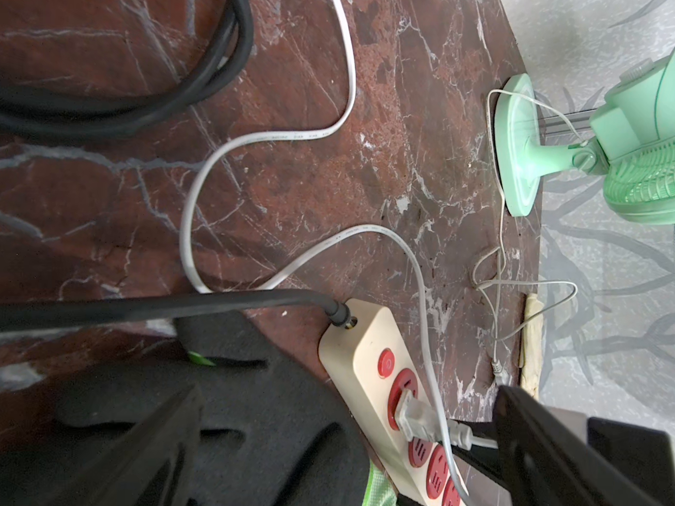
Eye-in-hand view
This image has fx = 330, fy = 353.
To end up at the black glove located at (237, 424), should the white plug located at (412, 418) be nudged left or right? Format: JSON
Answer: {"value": "left"}
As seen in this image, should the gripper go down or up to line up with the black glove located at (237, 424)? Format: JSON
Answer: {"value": "down"}
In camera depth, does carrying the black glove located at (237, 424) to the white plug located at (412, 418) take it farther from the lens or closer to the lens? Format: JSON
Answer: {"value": "farther"}
